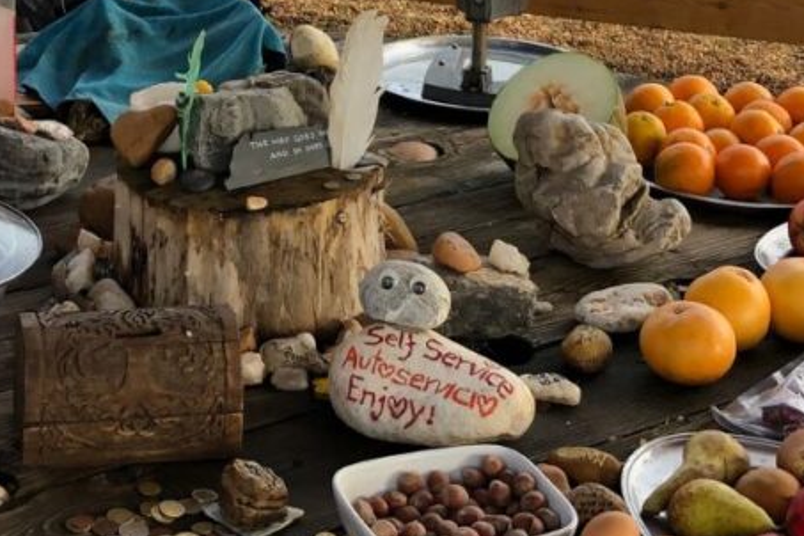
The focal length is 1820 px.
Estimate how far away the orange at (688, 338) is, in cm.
249.2
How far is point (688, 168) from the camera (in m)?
3.131
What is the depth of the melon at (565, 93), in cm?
315.0
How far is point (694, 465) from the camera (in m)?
2.150
